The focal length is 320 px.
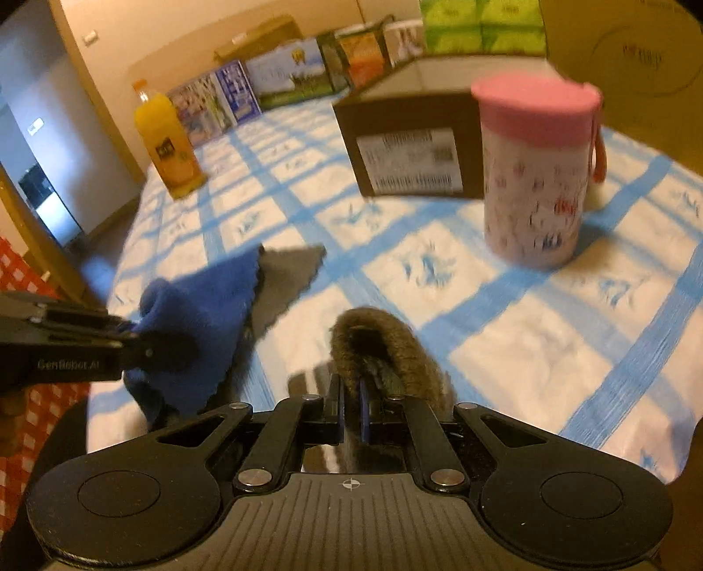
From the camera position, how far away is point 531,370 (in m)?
0.181

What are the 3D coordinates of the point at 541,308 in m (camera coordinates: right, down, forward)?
(0.137, 0.003, 0.208)

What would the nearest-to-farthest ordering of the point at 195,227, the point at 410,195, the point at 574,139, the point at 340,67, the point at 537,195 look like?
the point at 574,139
the point at 537,195
the point at 410,195
the point at 195,227
the point at 340,67

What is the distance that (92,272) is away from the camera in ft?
6.460

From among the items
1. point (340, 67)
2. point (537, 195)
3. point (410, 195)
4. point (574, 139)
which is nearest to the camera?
point (574, 139)

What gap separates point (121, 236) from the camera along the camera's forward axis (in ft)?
7.164

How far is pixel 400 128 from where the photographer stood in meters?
0.280

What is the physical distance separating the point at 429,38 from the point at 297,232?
555mm

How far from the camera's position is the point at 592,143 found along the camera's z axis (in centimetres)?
16.1

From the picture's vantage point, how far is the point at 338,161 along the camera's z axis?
0.465 meters

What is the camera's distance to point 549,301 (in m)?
0.209

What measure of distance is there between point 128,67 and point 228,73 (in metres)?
0.977

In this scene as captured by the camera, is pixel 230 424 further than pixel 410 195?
No

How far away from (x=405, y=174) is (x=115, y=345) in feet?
0.976

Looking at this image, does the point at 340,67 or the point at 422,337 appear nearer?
the point at 422,337

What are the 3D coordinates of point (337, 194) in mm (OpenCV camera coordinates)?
(-16, -136, 391)

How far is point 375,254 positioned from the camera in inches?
11.55

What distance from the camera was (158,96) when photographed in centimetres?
46.5

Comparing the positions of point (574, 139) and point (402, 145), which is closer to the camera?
point (574, 139)

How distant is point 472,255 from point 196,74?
175.1cm

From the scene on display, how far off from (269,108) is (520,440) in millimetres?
1150

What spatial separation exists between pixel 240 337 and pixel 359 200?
0.207 m

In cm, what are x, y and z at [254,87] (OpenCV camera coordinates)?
(-31.9, -72.0, 88.4)
